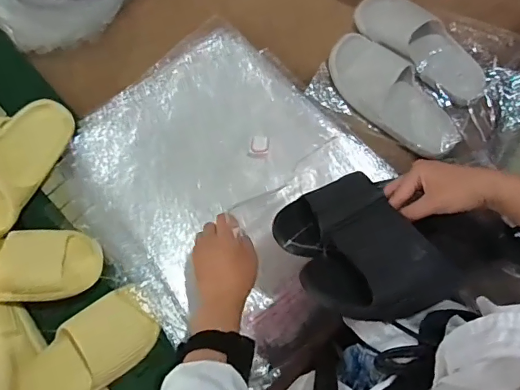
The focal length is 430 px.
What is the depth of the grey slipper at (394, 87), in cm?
71.1
